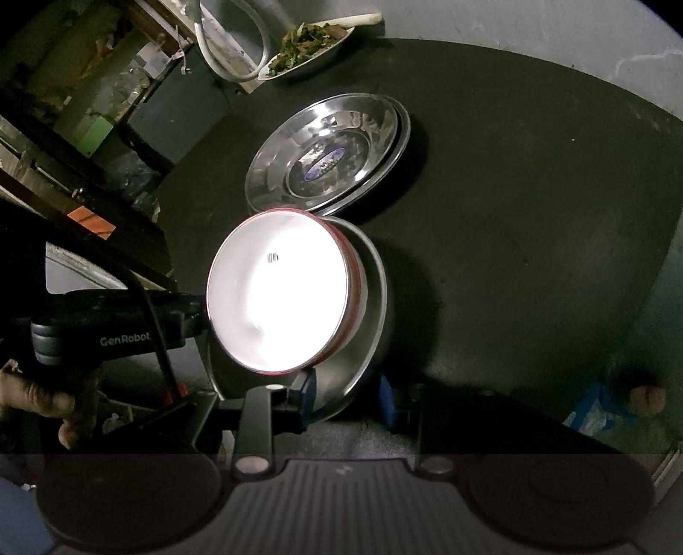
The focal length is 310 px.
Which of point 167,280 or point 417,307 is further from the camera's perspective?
point 167,280

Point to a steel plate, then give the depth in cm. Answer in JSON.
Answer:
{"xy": [375, 307], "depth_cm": 14.0}

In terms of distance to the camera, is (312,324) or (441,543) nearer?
(441,543)

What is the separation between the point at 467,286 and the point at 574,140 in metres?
0.162

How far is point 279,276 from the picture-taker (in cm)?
15.6

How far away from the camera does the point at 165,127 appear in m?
0.951

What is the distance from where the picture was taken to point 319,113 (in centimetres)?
29.8

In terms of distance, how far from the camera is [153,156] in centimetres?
143.6

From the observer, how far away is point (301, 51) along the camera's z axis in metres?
0.411

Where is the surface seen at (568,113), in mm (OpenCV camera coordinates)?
(198, -159, 191)

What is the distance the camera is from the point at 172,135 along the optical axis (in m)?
0.988

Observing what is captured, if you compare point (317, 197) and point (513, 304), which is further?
point (317, 197)

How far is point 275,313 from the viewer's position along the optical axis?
151 mm

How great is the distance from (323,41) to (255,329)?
50.5cm

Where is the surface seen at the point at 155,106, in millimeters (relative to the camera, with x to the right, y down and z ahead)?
(-705, -698, 870)

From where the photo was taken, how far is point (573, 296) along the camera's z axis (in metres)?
0.147

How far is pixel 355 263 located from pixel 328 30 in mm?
502

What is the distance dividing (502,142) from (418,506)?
260 mm
